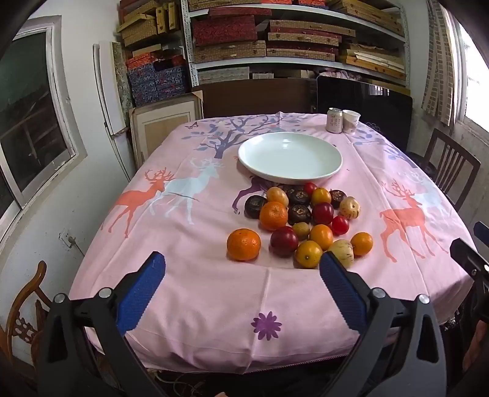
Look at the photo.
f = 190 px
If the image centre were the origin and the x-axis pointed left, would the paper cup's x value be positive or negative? Negative.
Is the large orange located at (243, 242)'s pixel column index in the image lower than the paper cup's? Yes.
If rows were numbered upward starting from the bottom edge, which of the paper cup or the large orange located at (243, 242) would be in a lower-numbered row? The large orange.
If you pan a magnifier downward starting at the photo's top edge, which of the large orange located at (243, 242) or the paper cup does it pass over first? The paper cup.
